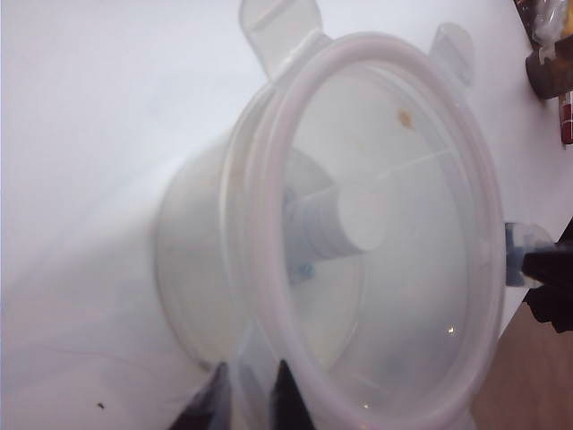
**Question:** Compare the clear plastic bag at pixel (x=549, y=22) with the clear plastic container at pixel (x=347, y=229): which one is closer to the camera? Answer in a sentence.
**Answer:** It looks like the clear plastic container is nearer.

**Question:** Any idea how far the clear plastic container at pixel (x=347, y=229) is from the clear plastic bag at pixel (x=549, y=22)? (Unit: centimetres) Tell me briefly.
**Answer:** 62.7 centimetres or so.

